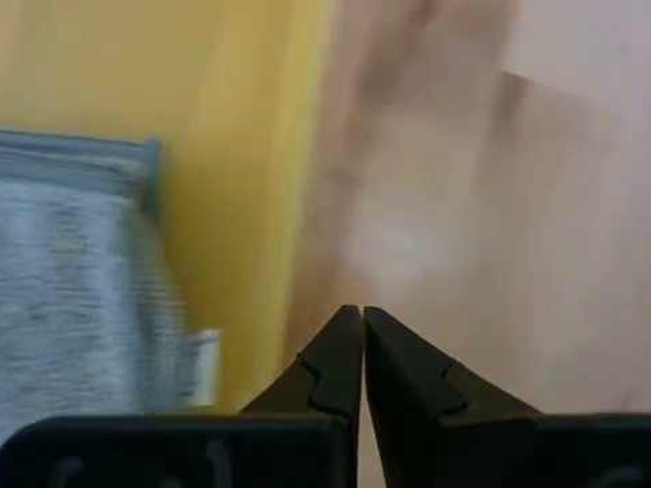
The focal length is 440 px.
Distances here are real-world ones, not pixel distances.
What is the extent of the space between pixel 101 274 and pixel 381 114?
9.3cm

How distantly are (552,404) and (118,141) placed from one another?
0.157 metres

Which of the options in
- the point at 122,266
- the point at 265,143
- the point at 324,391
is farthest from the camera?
the point at 265,143

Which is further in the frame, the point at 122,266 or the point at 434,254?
the point at 434,254

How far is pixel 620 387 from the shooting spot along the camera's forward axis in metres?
0.145

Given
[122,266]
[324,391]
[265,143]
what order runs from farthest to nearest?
[265,143], [122,266], [324,391]

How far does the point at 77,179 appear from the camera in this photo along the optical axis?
0.110 meters

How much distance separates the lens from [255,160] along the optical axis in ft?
0.442

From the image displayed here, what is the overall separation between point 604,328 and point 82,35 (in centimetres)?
18.9

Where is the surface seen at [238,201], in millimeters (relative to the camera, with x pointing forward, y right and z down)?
(134, -27, -13)

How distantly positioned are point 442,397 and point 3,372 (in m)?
0.117

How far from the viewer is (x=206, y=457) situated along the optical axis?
0.115 feet

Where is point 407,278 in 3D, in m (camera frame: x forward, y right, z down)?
(0.139, 0.026, 0.011)

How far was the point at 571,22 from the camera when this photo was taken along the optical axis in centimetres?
14.3

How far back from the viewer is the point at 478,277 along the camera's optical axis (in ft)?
0.463

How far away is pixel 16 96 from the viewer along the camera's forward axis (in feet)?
0.420

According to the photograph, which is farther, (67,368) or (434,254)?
(434,254)

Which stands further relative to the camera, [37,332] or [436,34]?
[436,34]

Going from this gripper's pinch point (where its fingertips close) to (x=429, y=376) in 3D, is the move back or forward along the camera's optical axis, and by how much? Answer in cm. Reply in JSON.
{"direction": "back", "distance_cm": 4.1}

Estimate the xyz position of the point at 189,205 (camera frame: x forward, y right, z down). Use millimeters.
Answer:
(133, -41, -12)

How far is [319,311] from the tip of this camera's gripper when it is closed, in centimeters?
3.0

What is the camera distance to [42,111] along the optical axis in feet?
0.423

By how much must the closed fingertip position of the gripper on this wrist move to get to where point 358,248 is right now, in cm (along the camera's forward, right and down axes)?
(2.8, 0.1, -1.9)

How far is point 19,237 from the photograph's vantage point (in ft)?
0.364

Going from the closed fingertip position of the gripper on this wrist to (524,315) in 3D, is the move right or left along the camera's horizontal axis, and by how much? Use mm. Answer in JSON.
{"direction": "right", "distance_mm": 55}

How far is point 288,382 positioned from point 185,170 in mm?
87

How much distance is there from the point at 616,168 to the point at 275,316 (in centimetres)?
12.1
